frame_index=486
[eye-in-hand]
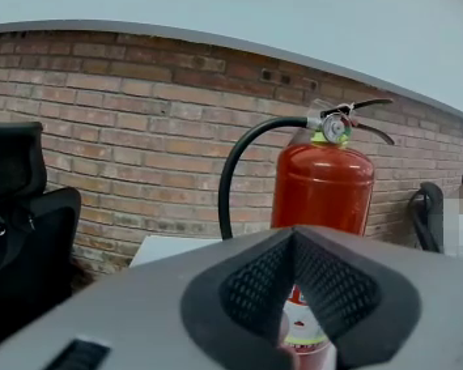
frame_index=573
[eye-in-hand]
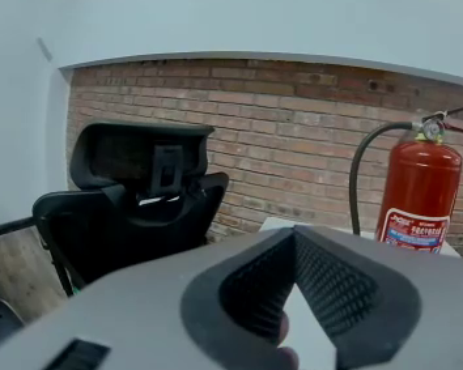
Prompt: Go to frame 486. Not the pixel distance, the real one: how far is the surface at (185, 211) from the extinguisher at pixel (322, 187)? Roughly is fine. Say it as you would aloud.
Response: Sixty-three centimetres

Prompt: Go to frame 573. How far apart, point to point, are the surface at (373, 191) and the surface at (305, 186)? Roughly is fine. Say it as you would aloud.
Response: Twenty-nine centimetres

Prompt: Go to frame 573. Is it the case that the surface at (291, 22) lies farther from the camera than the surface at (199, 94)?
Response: Nope

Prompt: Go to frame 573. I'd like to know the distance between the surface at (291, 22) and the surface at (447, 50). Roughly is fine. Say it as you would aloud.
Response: Sixty-one centimetres

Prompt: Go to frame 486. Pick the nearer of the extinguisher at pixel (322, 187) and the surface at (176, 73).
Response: The extinguisher at pixel (322, 187)

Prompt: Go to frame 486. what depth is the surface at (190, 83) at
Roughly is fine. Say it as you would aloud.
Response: Sixty-four centimetres

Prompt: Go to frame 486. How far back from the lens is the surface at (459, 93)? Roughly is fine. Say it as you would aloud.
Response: Fifty-four centimetres

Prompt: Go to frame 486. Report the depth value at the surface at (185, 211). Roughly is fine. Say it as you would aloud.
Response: Seventy-six centimetres

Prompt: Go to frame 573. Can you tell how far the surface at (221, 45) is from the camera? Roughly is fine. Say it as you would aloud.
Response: Sixty-eight centimetres

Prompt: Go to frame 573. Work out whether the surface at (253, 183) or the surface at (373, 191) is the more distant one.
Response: The surface at (253, 183)

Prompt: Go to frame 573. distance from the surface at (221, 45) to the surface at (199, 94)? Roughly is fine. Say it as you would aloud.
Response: Thirty centimetres

